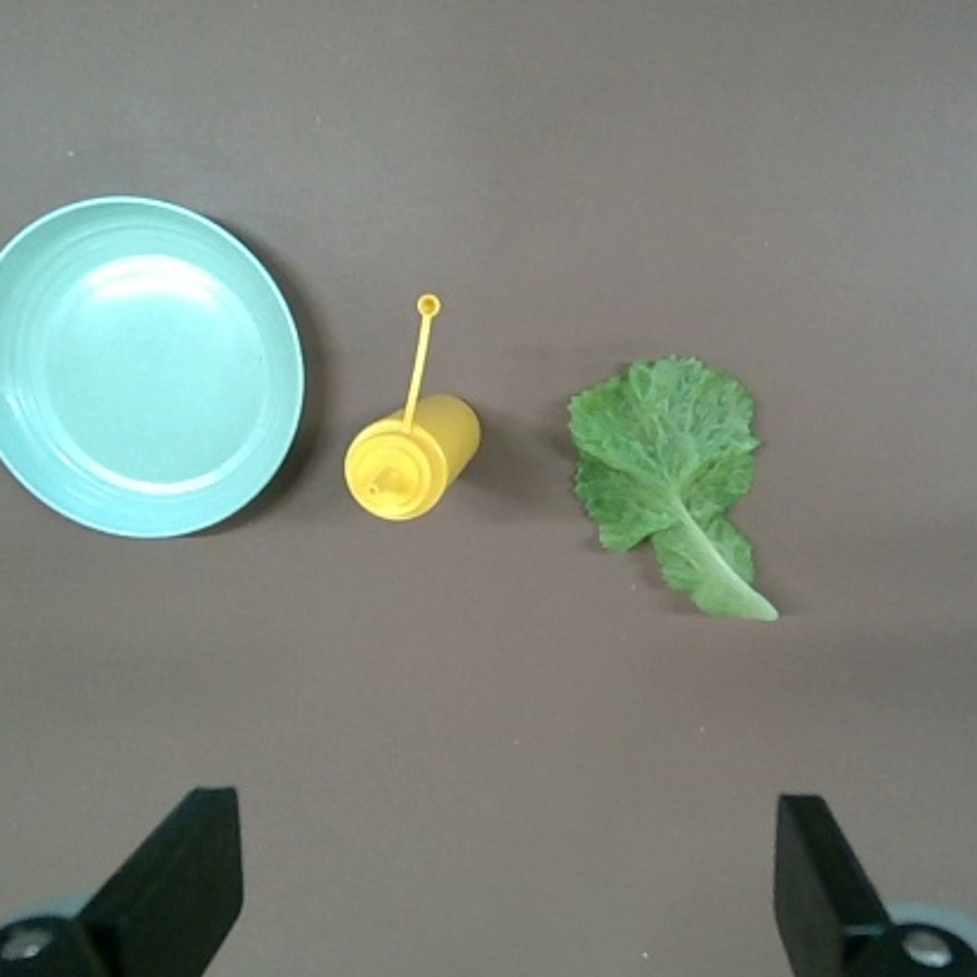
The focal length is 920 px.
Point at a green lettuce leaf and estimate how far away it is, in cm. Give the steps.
Pixel: (661, 433)
Opposite edges: (656, 361), (681, 589)
Apparent size = √((681 − 656)² + (589 − 361)²) = 229 px
Physical size ≈ 13.8 cm
Distance = focal length × physical size ÷ apparent size = 920 × 13.8 ÷ 229 = 55.4 cm
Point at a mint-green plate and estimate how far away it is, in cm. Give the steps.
Pixel: (133, 338)
Opposite edges: (11, 243), (258, 490)
Apparent size = √((258 − 11)² + (490 − 243)²) = 349 px
Physical size ≈ 19.7 cm
Distance = focal length × physical size ÷ apparent size = 920 × 19.7 ÷ 349 = 51.9 cm
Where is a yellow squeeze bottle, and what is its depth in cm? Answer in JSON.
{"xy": [407, 456], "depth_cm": 41.0}
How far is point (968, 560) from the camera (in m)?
0.571
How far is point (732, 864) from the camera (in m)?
0.610
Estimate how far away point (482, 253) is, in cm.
54.2
